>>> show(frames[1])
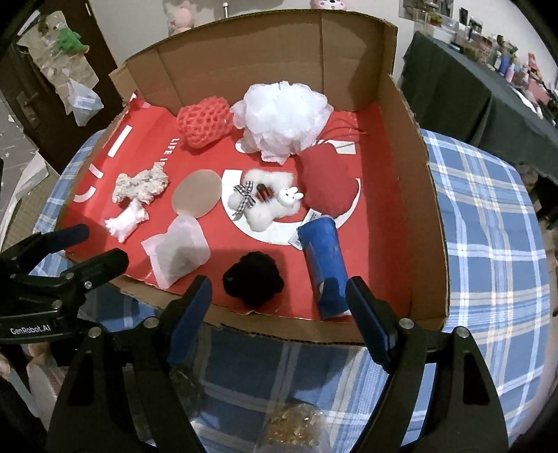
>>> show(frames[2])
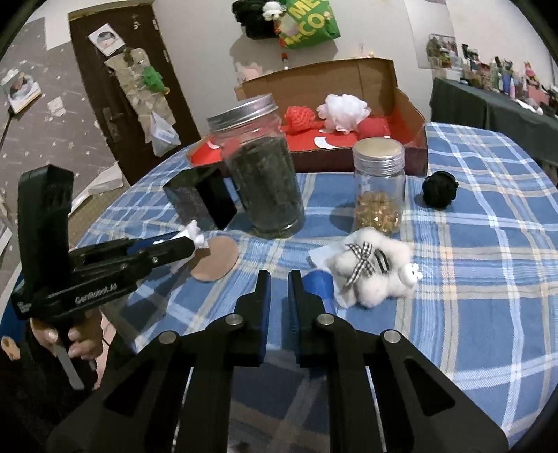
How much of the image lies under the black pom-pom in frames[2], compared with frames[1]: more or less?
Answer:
more
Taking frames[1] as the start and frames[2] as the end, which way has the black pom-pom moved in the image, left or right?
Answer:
right
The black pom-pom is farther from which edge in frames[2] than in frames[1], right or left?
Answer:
left
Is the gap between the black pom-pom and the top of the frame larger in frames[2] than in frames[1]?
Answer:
no
